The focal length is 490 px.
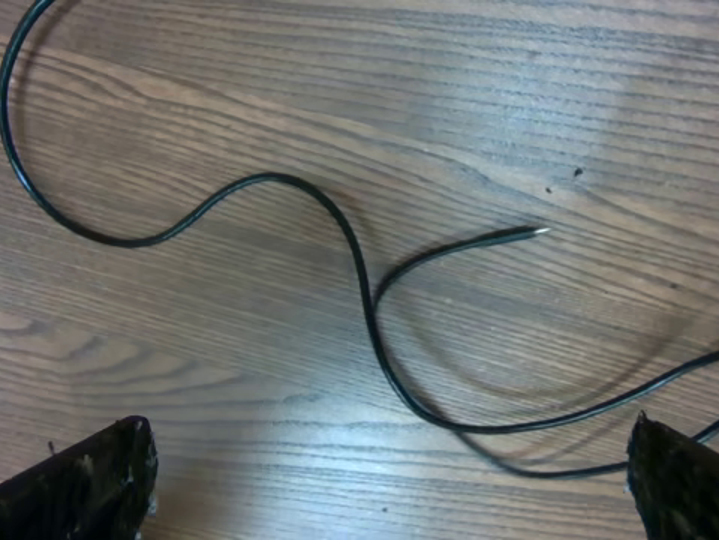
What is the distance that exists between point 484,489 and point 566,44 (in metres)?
0.273

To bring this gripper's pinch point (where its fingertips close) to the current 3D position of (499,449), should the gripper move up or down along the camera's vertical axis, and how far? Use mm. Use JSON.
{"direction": "down", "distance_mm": 81}

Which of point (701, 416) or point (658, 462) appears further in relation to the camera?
point (701, 416)

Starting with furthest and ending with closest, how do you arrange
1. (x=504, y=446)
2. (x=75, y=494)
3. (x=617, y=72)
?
1. (x=504, y=446)
2. (x=617, y=72)
3. (x=75, y=494)

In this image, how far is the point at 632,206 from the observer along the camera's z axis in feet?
0.862

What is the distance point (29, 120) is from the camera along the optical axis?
289 millimetres

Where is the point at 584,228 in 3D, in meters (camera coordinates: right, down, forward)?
(0.129, -0.023, 0.268)

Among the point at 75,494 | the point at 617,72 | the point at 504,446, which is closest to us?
the point at 75,494

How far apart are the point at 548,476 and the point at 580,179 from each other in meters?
0.190

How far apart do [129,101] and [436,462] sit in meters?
0.284

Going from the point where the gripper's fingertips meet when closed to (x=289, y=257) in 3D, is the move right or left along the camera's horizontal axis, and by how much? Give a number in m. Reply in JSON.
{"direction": "left", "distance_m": 0.047}

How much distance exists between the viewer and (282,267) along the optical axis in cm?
29.3

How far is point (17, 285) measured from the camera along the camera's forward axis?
314 millimetres

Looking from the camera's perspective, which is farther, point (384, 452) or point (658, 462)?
point (384, 452)

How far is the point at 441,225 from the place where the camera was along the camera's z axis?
277 mm

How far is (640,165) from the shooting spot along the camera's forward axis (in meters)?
0.257

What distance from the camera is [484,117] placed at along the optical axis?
261mm

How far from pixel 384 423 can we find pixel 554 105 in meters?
0.214

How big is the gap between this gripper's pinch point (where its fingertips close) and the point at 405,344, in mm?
202

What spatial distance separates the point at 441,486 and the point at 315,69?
10.51 inches

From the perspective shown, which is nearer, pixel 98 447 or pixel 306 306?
pixel 98 447

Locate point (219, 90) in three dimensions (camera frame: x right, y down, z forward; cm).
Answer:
(-7.6, -9.8, 27.4)

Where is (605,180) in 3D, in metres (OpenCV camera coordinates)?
(0.138, -0.050, 0.261)

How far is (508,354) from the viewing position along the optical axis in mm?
290

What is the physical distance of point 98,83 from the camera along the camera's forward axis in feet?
0.919

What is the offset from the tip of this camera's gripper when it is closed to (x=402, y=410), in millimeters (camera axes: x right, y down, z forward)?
(21, 54, 211)
